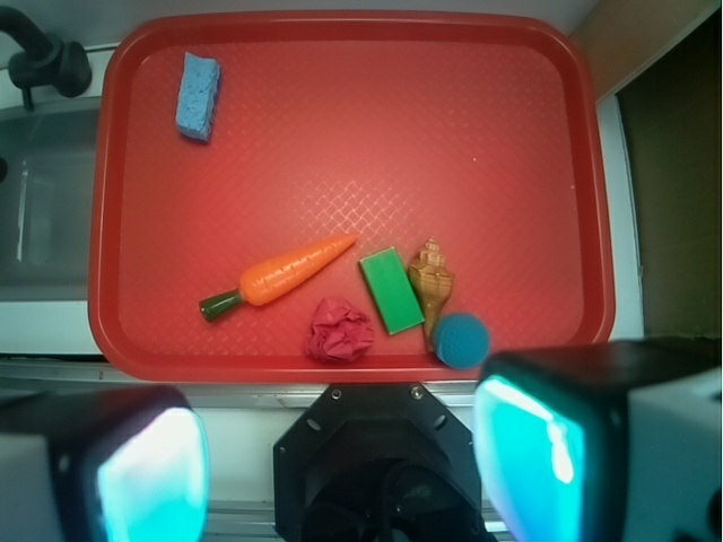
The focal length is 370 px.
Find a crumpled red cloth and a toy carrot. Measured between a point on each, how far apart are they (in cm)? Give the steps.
Crumpled red cloth: pixel (340, 332), depth ≈ 26.7 cm
Toy carrot: pixel (288, 277), depth ≈ 28.0 cm
Offset in the image plane ≈ 5.6 cm
Depth offset = 28.0 − 26.7 = 1.3 cm
Straight-line distance = √(offset in the image plane² + depth offset²) = √(5.6² + 1.3²) = 5.7 cm
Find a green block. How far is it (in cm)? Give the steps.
Pixel: (392, 289)
Edge pixels: (376, 253), (407, 328)
Size in pixels = √((407 − 376)² + (328 − 253)²) = 81 px
Actual size ≈ 6.2 cm
Distance from the camera = focal length × actual size / size in pixels = 370 × 6.2 / 81 = 28.3 cm
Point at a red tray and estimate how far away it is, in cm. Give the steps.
Pixel: (340, 148)
Edge pixels: (94, 197), (604, 197)
Size in pixels = 604 − 94 = 510 px
Actual size ≈ 41.1 cm
Distance from the camera = focal length × actual size / size in pixels = 370 × 41.1 / 510 = 29.8 cm
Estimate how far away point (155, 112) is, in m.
0.300
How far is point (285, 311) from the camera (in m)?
0.291
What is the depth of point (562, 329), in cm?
29.6
